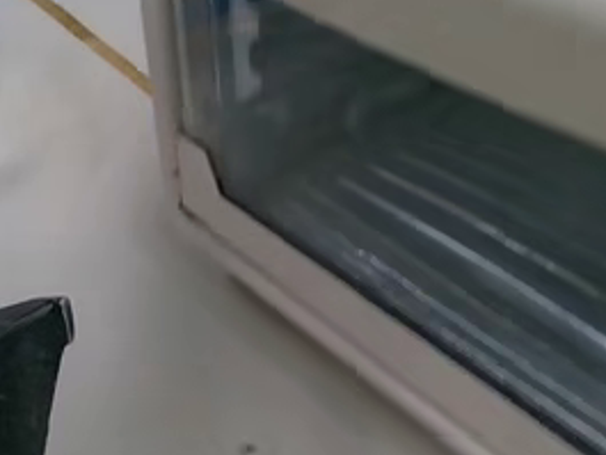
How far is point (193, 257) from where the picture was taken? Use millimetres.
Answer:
approximately 335 mm
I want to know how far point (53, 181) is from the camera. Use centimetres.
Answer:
approximately 37.9 cm
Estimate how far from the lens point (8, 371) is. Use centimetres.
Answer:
approximately 8.6 cm
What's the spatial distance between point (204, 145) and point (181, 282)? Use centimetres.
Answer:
approximately 5.5 cm
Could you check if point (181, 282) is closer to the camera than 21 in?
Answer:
yes
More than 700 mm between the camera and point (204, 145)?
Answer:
no
